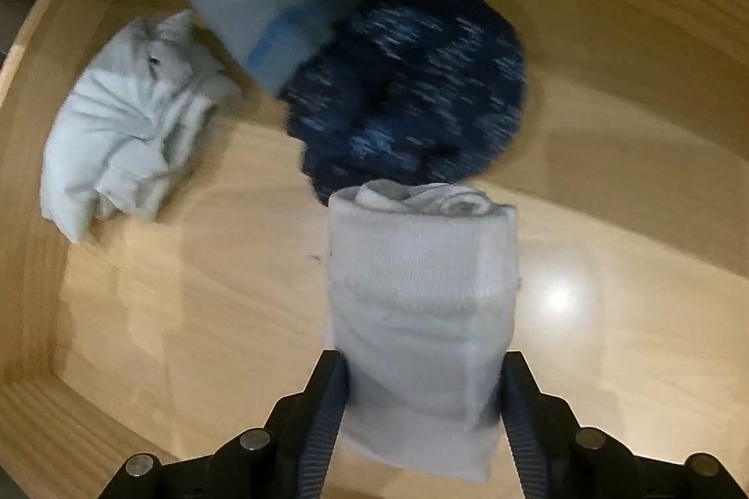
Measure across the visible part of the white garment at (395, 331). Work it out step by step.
True size ≈ 4.6 cm
Edge pixels: (331, 331), (512, 331)
Size in pixels = 512 − 331 = 181 px
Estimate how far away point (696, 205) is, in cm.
13.9
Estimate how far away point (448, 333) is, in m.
0.093
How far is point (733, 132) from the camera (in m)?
0.139
